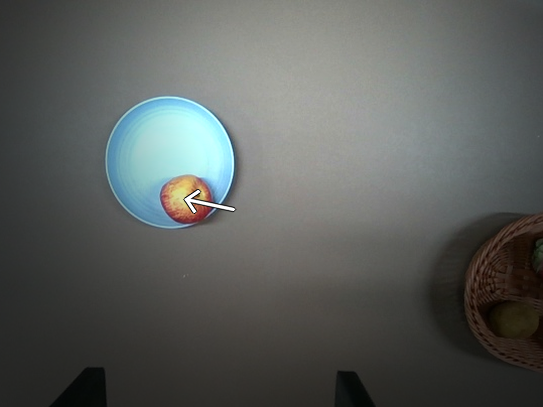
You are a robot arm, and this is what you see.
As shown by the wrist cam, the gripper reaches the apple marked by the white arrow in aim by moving up.
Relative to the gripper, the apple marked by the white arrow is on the left.
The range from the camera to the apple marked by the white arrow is 57.2 cm.
